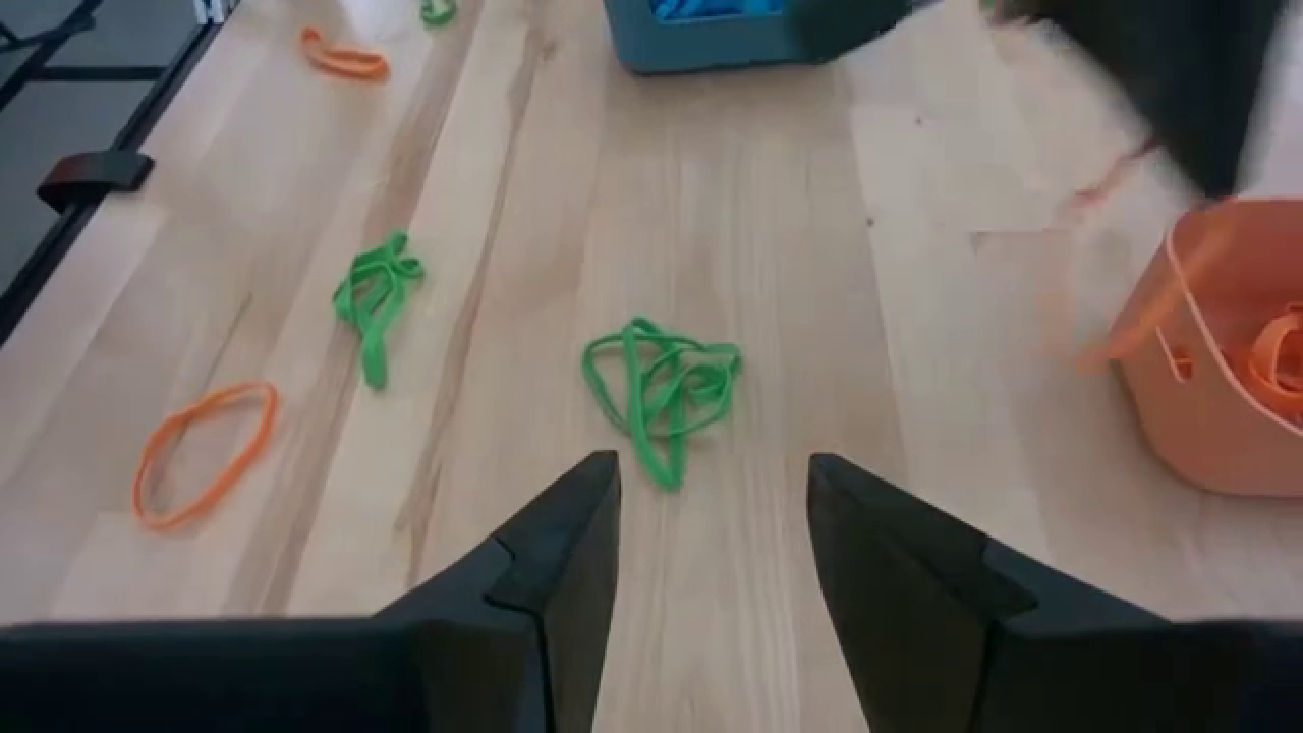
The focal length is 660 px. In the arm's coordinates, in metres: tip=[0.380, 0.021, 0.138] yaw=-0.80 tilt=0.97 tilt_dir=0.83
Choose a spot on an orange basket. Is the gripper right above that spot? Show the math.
Orange basket: at (1228, 444)
Where the gripper would land: (719, 659)
Offset right in the picture ≈ 0.172 m
Offset up in the picture ≈ 0.058 m
Picture right, in the arm's axes = (cos(yaw), sin(yaw)) = (cos(-0.80), sin(-0.80)) = (0.697, -0.717)
Picture up, in the arm's axes = (-sin(yaw), cos(yaw)) = (0.717, 0.697)
Move = offset right × picture right + offset up × picture up = 0.172 × (0.697, -0.717) + 0.058 × (0.717, 0.697) = (0.161, -0.083) m
New position = tip + move = (0.380, 0.021) + (0.161, -0.083) = (0.541, -0.062) m
Distance to move = √(0.161² + (-0.083)²) = 0.181 m
Lined up (within 0.02 m)? 0.181 ≥ 0.02, so no
